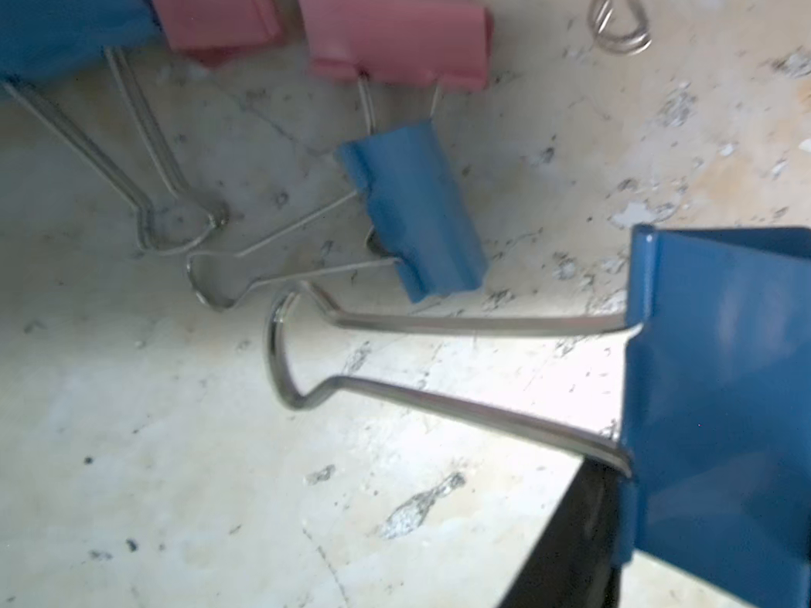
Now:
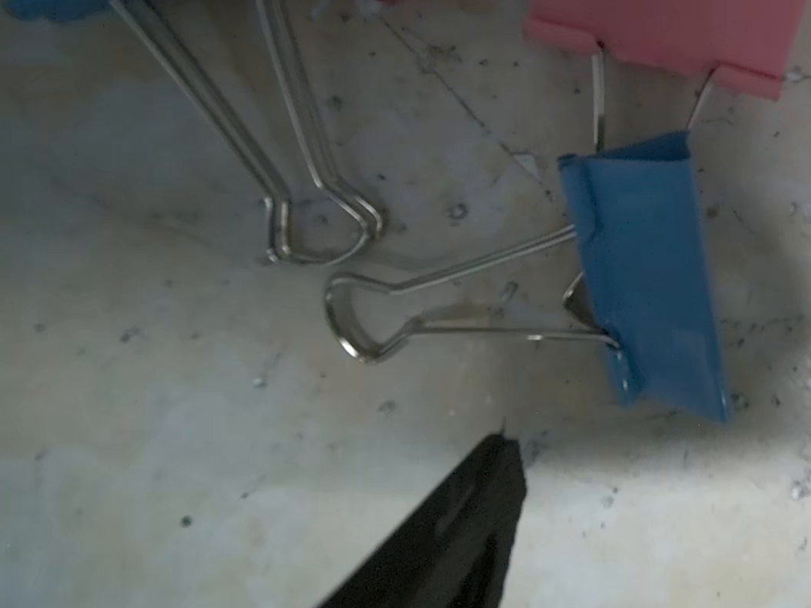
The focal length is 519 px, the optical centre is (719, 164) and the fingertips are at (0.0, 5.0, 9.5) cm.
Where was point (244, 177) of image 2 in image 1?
[117, 197]
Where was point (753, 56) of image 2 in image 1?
[465, 64]
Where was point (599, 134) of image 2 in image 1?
[371, 129]
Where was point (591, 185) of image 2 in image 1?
[360, 154]
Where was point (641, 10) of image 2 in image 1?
[382, 47]
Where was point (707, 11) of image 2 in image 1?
[426, 42]
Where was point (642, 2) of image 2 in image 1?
[382, 43]
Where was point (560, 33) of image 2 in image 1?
[333, 69]
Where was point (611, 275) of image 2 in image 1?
[388, 212]
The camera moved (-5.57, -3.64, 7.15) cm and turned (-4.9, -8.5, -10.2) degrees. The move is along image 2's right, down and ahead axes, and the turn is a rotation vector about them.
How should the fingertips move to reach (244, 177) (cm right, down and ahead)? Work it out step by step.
Match in image 1: (117, 197)
Lens distortion: small
Corrected for the turn = (117, 197) rotated by (4.9, 8.5, 10.2) degrees = (276, 65)
Disparity in y = 65 - 177 = -112 px
Pixels from centre = 65 - 164 = -99 px
Depth = (focal length * move down - pixels from centre * move ahead) / disparity = (519 * (-3.64) - (-99) * 7.15) / (-112) = (-1889.16 - (-707.85)) / (-112) = -1181.31 / (-112) = 10.5 cm
Right of the camera = (x - centre x) * depth / focal length = (244 - 719) * 10.5 / 519 = -9.6 cm
Down from the camera = (y - centre y) * depth / focal length = (177 - 164) * 10.5 / 519 = 0.3 cm
Offset = (right, down, depth) - fingertips = (-9.6, 0.3, 10.5) - (0.0, 5.0, 9.5) = (-9.6, -4.7, 1.0) cm
If I closed now, would that point be between the fingertips? no
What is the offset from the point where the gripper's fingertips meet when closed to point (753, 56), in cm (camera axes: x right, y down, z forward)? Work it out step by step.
Match in image 1: (465, 64)
Lens distortion: small
Corrected for the turn = (465, 64) rotated by (4.9, 8.5, 10.2) degrees = (574, -11)
Disparity in x = 574 - 753 = -179 px
Pixels from centre = 574 - 719 = -145 px
Depth = (focal length * move right - pixels from centre * move ahead) / disparity = (519 * (-5.57) - (-145) * 7.15) / (-179) = (-2890.83 - (-1036.75)) / (-179) = -1854.08 / (-179) = 10.4 cm
Right of the camera = (x - centre x) * depth / focal length = (753 - 719) * 10.4 / 519 = 0.7 cm
Down from the camera = (y - centre y) * depth / focal length = (56 - 164) * 10.4 / 519 = -2.2 cm
Offset = (right, down, depth) - fingertips = (0.7, -2.2, 10.4) - (0.0, 5.0, 9.5) = (0.7, -7.2, 0.9) cm
If I closed now, would that point be between the fingertips? no
